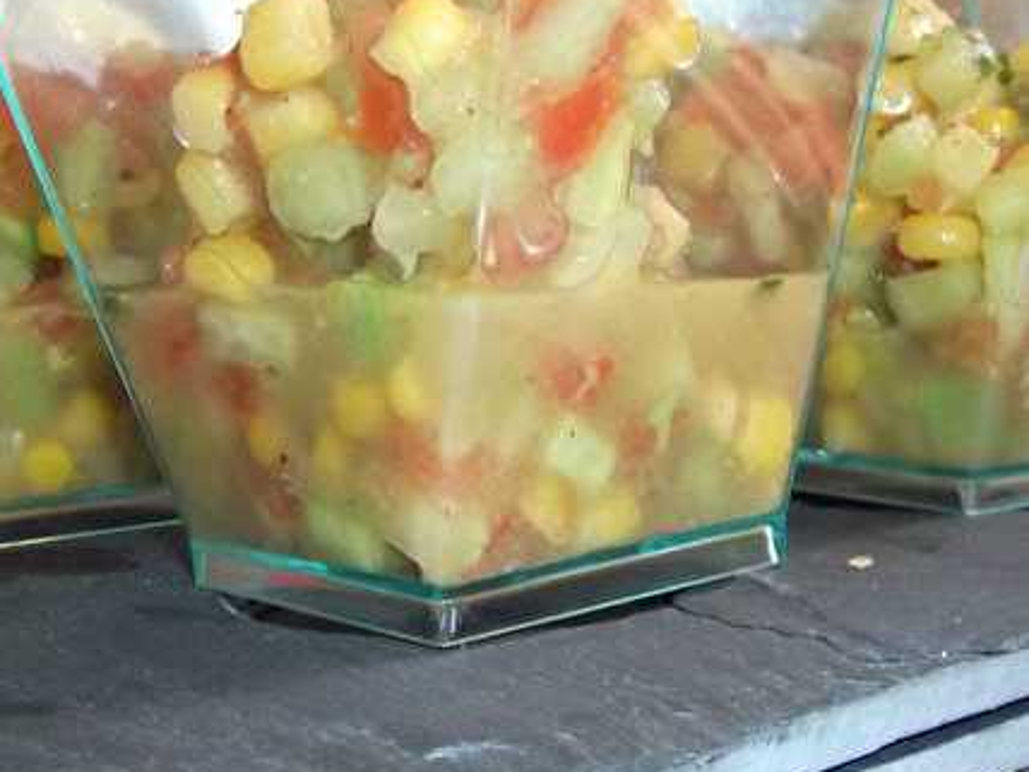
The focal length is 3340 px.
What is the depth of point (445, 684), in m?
0.268
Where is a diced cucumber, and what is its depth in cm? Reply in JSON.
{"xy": [602, 179], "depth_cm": 27.3}
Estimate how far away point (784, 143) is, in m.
0.297
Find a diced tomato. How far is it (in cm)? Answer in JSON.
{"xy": [578, 121], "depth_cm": 27.2}
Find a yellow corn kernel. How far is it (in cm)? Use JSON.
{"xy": [287, 39], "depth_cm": 27.3}
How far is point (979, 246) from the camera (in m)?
0.319
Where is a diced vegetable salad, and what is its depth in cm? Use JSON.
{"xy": [465, 246], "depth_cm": 26.8}
